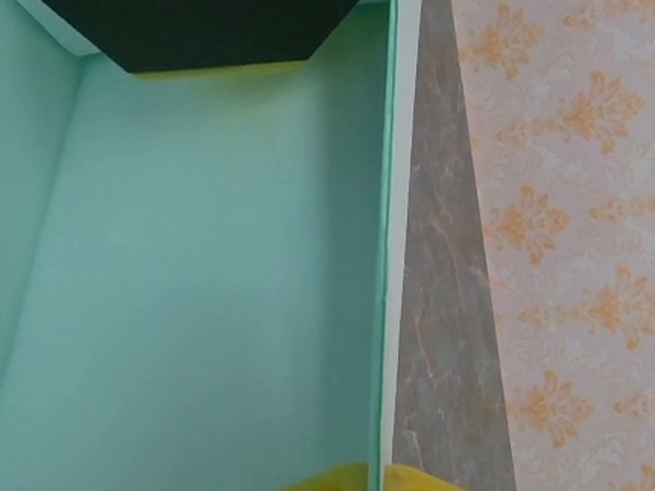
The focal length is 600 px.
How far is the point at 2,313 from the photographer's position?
0.522ft

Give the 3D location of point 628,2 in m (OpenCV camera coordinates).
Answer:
(0.212, -0.172, 0.407)

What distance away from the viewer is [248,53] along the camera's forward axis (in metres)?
0.121

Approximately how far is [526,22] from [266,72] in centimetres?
35.6

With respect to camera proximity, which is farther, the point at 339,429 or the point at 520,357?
the point at 520,357

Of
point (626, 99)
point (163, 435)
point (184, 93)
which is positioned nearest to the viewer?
point (163, 435)

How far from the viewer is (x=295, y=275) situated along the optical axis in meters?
0.141

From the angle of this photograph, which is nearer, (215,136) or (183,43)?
(183,43)

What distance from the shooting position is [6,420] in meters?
0.156

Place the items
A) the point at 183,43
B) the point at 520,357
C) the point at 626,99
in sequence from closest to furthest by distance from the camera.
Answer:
the point at 183,43 → the point at 626,99 → the point at 520,357

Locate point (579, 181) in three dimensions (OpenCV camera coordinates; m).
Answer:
(0.186, -0.047, 0.425)

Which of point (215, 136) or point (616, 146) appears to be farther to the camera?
point (616, 146)

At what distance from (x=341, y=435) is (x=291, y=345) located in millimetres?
24

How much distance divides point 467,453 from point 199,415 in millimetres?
289

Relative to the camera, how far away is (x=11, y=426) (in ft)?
0.509

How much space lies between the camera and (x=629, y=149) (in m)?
0.405

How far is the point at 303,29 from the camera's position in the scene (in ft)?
0.377

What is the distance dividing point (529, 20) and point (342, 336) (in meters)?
0.398

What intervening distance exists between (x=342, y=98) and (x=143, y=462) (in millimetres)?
100

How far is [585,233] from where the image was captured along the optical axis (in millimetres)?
422

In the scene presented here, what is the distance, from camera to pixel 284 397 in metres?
0.132

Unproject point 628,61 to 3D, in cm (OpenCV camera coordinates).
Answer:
(21.3, -13.0, 40.7)

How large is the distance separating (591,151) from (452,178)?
10.5 centimetres
